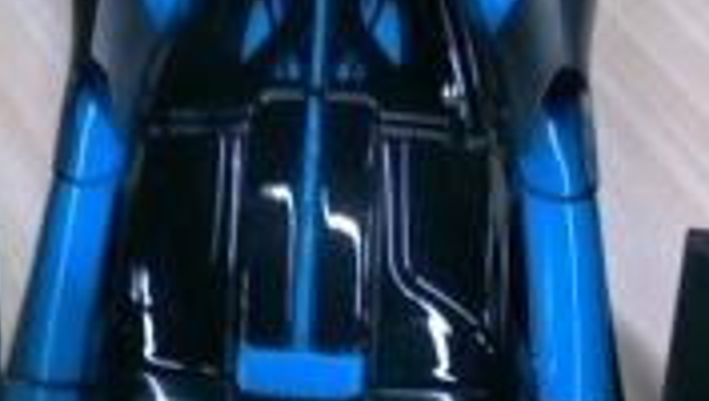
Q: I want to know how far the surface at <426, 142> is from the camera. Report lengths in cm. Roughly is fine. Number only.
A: 8
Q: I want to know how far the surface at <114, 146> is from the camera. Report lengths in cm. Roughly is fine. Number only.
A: 10
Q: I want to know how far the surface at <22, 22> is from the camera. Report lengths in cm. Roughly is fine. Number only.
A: 14
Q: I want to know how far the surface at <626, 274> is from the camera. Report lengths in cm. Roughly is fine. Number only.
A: 12
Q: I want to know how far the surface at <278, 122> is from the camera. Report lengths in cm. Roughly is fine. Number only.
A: 8
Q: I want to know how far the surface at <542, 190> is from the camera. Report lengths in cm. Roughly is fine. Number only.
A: 10
